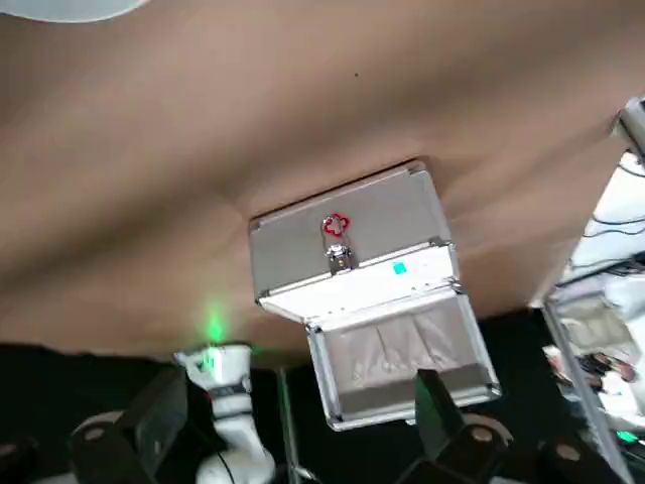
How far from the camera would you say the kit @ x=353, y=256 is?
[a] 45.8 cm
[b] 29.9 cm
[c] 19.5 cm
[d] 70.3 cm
a
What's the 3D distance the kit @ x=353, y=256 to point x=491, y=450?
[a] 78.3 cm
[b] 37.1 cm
b
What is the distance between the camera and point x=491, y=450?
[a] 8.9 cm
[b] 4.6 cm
a
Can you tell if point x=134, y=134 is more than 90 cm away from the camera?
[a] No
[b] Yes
a
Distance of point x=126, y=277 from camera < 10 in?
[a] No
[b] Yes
a
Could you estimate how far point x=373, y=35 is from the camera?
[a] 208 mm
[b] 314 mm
b
